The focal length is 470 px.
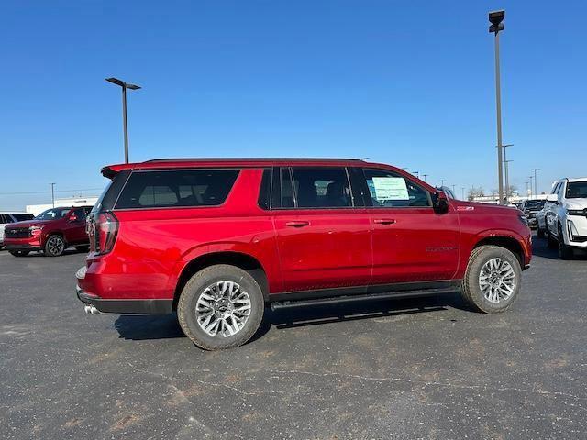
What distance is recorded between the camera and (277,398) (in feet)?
11.7

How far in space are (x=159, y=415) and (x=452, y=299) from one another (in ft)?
15.6

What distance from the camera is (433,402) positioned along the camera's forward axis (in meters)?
3.40

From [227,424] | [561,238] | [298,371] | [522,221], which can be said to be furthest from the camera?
[561,238]

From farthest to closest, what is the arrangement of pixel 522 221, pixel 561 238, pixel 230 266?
pixel 561 238 > pixel 522 221 > pixel 230 266

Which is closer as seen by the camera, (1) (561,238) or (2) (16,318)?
(2) (16,318)

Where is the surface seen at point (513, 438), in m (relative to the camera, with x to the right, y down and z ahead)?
(1.36, 1.35, 2.90)

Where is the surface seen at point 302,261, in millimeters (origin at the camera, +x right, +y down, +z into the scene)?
(92, 443, 4965)

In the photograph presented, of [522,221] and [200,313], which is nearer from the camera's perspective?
[200,313]

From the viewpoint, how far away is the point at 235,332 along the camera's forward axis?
477cm

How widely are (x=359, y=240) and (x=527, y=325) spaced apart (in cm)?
215

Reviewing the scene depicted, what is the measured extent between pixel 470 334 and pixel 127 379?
347 cm

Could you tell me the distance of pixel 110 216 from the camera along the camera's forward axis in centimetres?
450

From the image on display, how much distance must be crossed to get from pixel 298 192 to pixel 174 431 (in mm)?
2810

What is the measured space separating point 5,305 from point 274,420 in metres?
6.17

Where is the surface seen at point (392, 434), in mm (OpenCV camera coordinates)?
(630, 1368, 2990)

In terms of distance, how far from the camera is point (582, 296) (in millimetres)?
6766

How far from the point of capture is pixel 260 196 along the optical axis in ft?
16.4

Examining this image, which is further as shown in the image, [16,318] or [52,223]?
[52,223]

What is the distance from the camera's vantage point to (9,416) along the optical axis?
337 cm

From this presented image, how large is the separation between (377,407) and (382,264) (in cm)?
216

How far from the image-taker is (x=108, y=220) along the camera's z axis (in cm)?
448

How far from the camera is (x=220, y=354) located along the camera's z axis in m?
4.61
